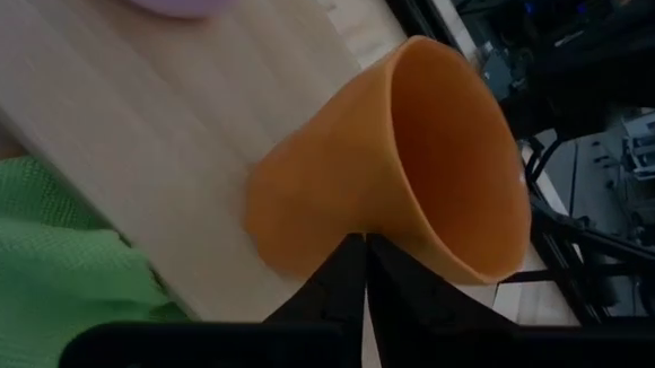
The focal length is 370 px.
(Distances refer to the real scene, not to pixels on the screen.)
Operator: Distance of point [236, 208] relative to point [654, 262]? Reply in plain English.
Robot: From point [654, 262] to point [236, 208] it is 54 cm.
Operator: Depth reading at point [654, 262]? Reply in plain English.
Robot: Looking through the camera, point [654, 262] is about 45 cm away.
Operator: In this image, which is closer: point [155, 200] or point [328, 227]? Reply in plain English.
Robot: Looking at point [155, 200] and point [328, 227], the camera sits closer to point [328, 227].
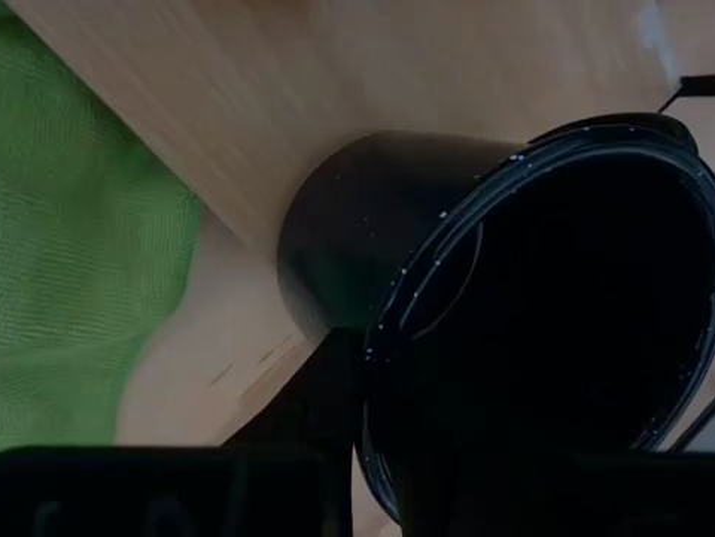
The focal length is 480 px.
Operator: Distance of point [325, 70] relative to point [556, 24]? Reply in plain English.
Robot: From point [556, 24] to point [325, 70] it is 11 cm.
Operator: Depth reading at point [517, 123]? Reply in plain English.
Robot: Looking through the camera, point [517, 123] is about 22 cm away.
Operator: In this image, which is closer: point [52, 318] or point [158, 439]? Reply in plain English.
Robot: Looking at point [52, 318] and point [158, 439], the camera sits closer to point [52, 318].
